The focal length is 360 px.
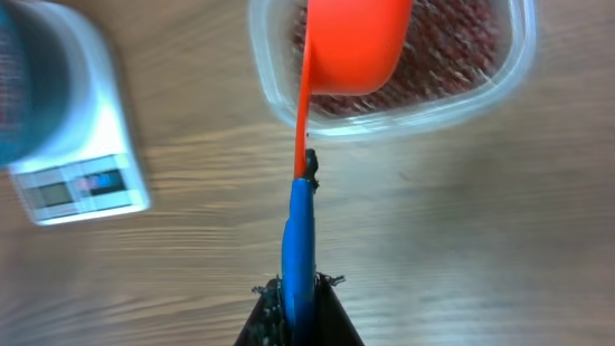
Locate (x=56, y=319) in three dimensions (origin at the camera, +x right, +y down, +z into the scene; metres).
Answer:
(-0.313, 0.183, 0.453)

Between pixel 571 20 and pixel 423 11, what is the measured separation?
3.87 inches

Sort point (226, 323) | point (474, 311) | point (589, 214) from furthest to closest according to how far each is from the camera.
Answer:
1. point (226, 323)
2. point (474, 311)
3. point (589, 214)

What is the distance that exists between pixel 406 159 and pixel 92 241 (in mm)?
356

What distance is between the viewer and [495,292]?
28.4cm

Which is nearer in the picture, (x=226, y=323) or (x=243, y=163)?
(x=243, y=163)

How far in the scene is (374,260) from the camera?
1.018 ft

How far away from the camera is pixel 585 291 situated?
0.264 metres

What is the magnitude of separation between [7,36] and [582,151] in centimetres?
41.6

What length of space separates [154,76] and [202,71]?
0.176ft

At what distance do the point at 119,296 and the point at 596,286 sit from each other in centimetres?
45.3

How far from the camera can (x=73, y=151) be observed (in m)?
0.362

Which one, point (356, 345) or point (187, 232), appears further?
point (187, 232)

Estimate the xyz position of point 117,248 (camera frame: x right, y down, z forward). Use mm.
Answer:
(-208, 83, 399)

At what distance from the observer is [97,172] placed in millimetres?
362

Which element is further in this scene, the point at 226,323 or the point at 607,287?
the point at 226,323

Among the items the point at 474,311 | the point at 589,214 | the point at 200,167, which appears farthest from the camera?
the point at 200,167

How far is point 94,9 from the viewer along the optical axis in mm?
352

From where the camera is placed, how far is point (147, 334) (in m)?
0.410

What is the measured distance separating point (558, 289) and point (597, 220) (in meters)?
0.059

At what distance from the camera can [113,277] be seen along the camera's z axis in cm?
40.9

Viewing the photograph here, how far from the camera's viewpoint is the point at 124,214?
388 mm

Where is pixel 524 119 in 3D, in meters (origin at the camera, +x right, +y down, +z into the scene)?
(0.155, -0.038, 0.256)
